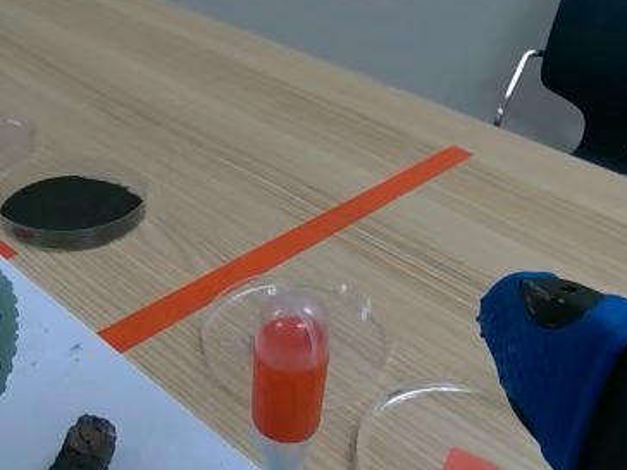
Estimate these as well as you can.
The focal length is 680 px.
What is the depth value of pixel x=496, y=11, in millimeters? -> I'd estimate 1082 millimeters.
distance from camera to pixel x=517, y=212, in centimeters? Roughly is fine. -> It's roughly 45 centimeters from the lens.
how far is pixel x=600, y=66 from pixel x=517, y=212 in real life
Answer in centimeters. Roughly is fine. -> Roughly 69 centimeters.
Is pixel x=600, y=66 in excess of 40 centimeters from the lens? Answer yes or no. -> yes
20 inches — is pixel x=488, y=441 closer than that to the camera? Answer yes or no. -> yes
